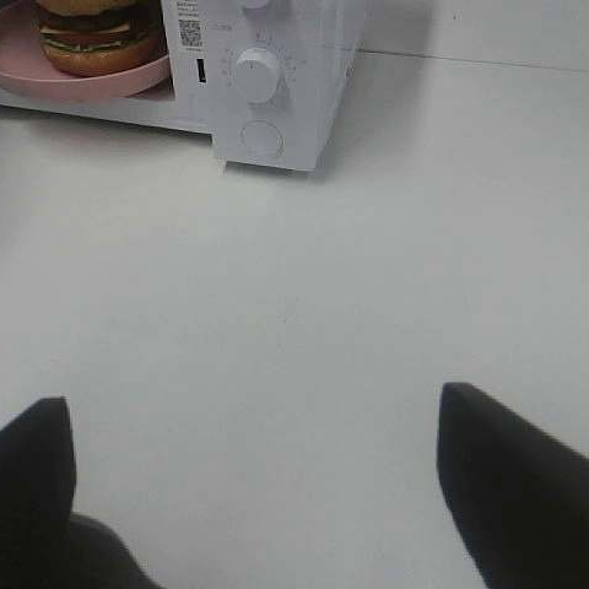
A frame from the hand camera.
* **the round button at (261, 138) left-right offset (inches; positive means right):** 0.8
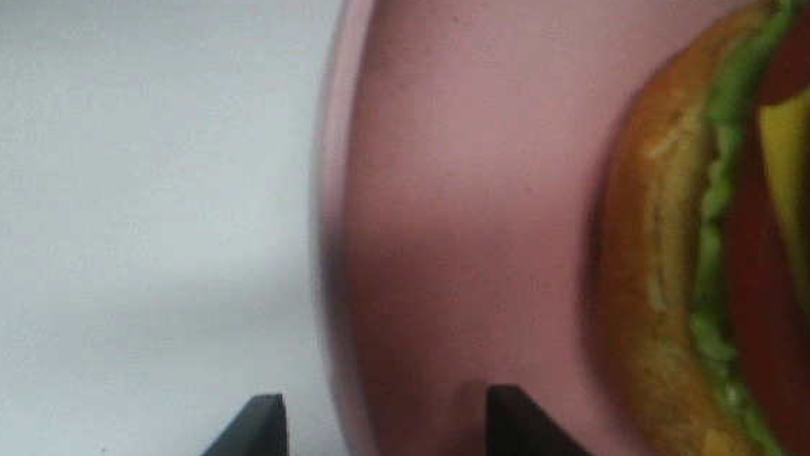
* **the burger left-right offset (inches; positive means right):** 2.3
